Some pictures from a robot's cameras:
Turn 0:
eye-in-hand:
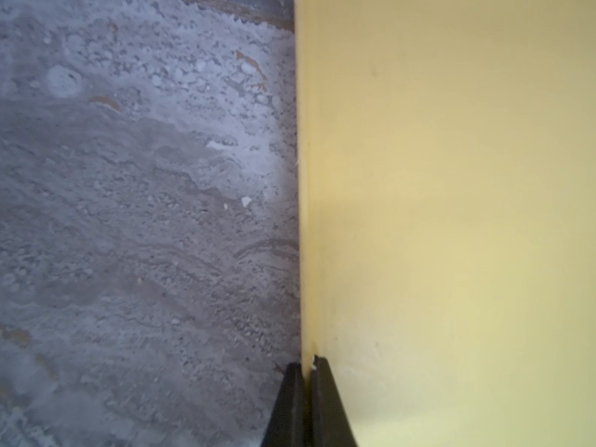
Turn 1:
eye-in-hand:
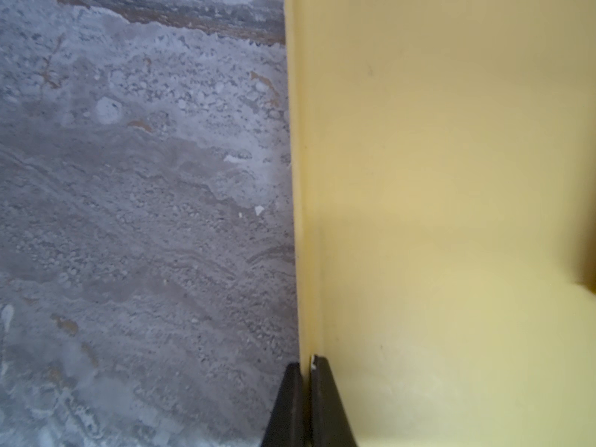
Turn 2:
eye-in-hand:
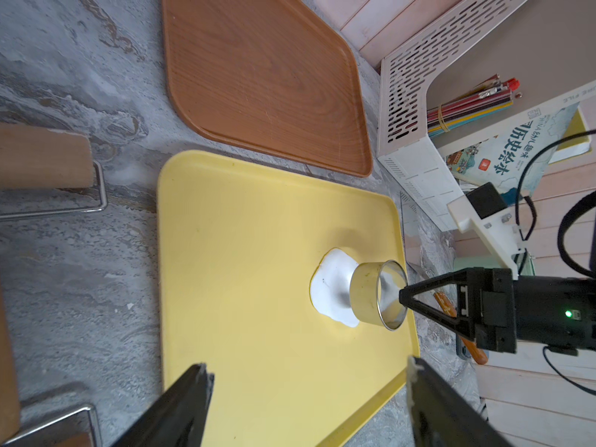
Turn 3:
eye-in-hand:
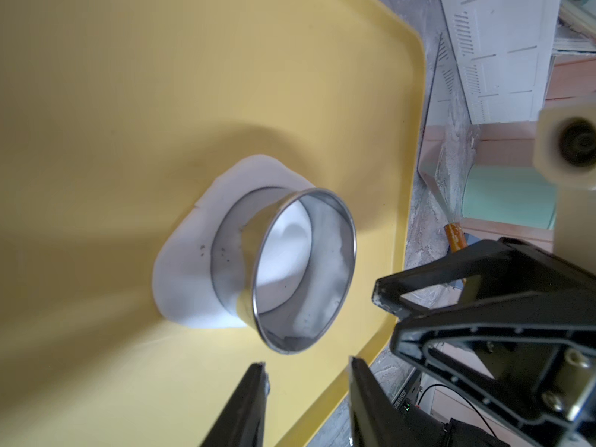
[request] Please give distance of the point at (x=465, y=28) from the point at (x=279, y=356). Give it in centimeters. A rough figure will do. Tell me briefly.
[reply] The distance is about 35 cm.
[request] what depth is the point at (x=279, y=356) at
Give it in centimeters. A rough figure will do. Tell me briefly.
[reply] It's roughly 16 cm from the lens.
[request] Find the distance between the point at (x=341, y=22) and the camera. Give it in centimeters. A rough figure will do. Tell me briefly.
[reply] Maybe 14 cm.
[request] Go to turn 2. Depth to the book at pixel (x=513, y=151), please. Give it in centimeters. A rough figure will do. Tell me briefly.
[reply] About 43 cm from the camera.
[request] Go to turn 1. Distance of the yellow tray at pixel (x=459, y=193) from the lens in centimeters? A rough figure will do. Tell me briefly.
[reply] It's roughly 9 cm from the lens.
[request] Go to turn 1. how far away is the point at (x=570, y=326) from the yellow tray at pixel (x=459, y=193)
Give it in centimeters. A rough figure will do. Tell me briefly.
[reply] It's about 6 cm.
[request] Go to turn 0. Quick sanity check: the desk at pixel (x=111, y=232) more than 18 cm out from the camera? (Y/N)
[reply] N
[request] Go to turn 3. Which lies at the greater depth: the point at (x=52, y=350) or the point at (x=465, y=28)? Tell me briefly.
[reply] I'd go with the point at (x=465, y=28).
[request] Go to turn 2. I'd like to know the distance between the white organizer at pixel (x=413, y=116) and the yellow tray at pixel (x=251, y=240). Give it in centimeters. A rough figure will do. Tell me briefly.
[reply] About 36 cm apart.
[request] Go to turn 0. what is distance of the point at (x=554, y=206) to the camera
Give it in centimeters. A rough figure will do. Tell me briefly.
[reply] Its depth is about 10 cm.
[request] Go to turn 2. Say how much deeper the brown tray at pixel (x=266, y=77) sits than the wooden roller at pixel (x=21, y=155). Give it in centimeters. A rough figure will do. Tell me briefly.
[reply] The brown tray at pixel (x=266, y=77) is 16 cm farther back.
